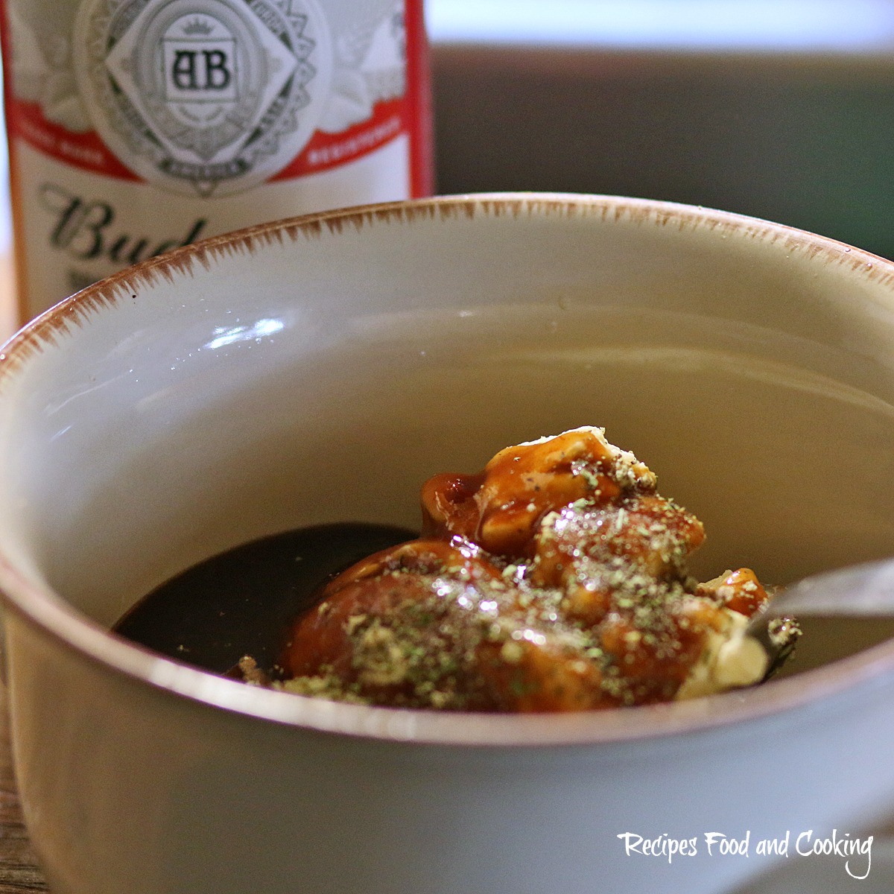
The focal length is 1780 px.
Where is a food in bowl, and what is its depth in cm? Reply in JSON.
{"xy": [527, 599], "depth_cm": 23.2}
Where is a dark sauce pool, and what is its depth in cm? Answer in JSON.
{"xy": [249, 594], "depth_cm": 27.6}
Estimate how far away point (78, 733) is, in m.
0.204
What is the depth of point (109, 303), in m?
0.259
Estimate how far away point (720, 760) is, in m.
0.192
